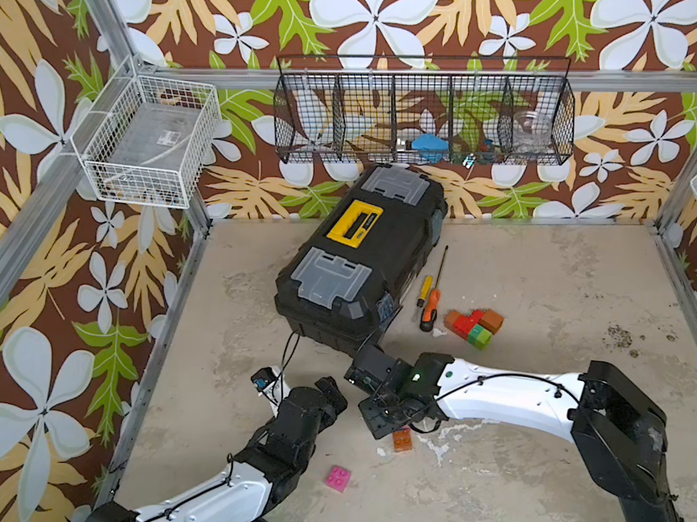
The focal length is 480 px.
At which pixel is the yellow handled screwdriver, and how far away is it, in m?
(427, 285), 1.092 m
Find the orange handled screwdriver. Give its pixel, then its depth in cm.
(432, 303), 105.6 cm
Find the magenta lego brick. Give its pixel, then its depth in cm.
(337, 478), 82.5 cm
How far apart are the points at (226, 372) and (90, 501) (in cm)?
30.3
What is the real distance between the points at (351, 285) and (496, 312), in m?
0.350
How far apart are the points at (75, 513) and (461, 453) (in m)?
0.650
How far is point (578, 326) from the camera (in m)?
1.041
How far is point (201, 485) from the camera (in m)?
0.555
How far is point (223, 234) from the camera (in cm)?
123.3
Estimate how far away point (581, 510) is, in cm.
81.0
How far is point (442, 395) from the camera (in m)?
0.594
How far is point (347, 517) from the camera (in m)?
0.815
